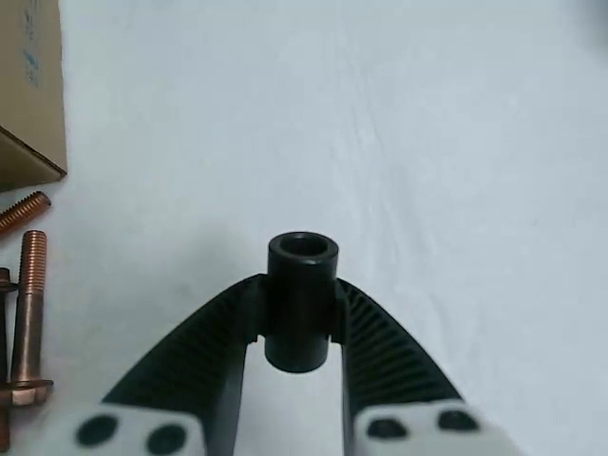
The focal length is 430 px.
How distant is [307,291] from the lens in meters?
0.12

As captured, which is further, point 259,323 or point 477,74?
point 477,74

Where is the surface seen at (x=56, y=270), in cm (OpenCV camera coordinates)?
(-11.6, 1.9, 19.5)

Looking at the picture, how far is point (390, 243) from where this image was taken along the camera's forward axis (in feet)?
0.62

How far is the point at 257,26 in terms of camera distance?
9.09 inches

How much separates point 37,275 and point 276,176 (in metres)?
0.11

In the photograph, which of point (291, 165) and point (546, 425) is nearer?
point (546, 425)

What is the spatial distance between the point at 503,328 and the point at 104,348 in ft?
0.55

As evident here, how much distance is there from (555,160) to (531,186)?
0.02 meters

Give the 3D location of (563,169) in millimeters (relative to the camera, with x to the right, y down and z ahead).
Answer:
(113, -26, 193)

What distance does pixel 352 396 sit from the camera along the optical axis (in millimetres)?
85

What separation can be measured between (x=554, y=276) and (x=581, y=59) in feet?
0.36

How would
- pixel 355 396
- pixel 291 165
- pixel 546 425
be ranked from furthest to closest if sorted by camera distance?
pixel 291 165 → pixel 546 425 → pixel 355 396

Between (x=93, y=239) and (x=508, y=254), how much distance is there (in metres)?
0.19

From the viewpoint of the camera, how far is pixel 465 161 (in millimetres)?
198

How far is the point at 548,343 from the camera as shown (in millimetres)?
172

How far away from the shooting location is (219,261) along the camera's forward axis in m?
0.19

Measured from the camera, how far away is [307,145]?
0.21m

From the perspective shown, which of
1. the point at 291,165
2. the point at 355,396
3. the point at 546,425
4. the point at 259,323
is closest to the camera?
the point at 355,396

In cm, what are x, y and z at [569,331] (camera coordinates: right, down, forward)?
(10.4, 4.1, 17.3)

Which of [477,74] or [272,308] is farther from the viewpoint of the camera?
[477,74]

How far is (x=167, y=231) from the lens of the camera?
19.8 centimetres
